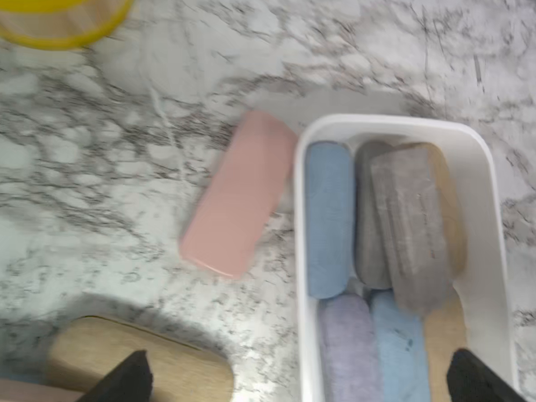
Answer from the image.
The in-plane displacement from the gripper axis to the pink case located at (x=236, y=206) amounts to 5cm to the left and 6cm down.
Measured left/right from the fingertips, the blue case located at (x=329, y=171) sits 4cm to the right.
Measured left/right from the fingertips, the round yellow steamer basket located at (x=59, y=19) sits 20cm to the left.
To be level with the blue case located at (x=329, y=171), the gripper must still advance 23cm.
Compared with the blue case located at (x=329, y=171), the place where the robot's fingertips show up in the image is lower.
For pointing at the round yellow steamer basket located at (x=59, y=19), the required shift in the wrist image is up.
